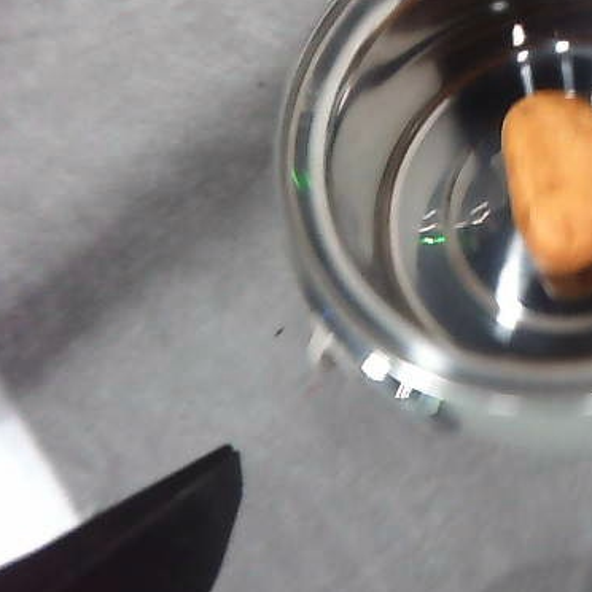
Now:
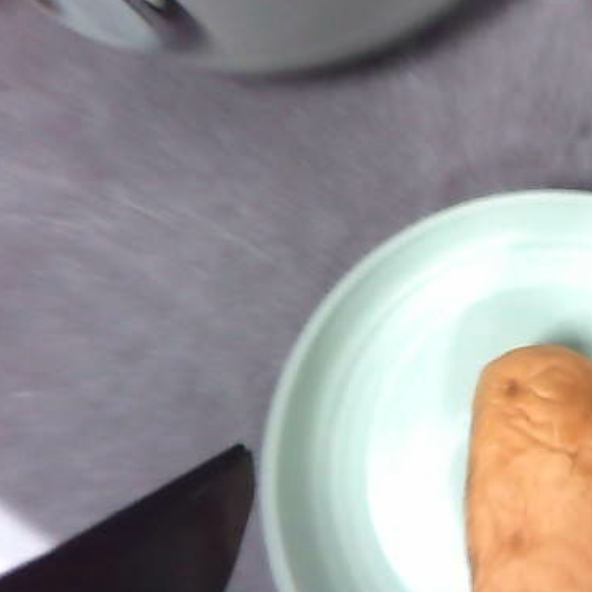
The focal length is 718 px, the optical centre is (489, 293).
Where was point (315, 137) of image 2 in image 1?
[507, 475]
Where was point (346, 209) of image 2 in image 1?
[514, 545]
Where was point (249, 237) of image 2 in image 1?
[432, 537]
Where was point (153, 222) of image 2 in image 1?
[363, 493]
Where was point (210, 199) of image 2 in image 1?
[412, 493]
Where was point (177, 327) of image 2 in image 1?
[356, 589]
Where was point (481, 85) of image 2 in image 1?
out of view
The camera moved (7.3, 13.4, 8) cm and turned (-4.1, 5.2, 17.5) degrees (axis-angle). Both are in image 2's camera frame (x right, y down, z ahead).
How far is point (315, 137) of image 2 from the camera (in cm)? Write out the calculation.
Same point in image 1: (507, 475)
Lens distortion: small
Corrected for the turn = (507, 475) rotated by (4.1, -5.2, -17.5) degrees = (488, 418)
Shift in y = 418 − 137 = 281 px
Pixels from centre = 418 − 293 = 125 px
Depth = (focal length × move down − pixels from centre × move ahead) / shift = (718 × 13.4 − 125 × 8) / 281 = (9621.2 − 1000) / 281 = 8621.2 / 281 = 30.7 cm
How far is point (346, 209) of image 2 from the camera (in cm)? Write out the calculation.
Same point in image 1: (514, 545)
Lens distortion: small
Corrected for the turn = (514, 545) rotated by (4.1, -5.2, -17.5) degrees = (515, 480)
Shift in y = 480 − 209 = 271 px
Pixels from centre = 480 − 293 = 187 px
Depth = (focal length × move down − pixels from centre × move ahead) / shift = (718 × 13.4 − 187 × 8) / 271 = (9621.2 − 1496) / 271 = 8125.2 / 271 = 30.0 cm
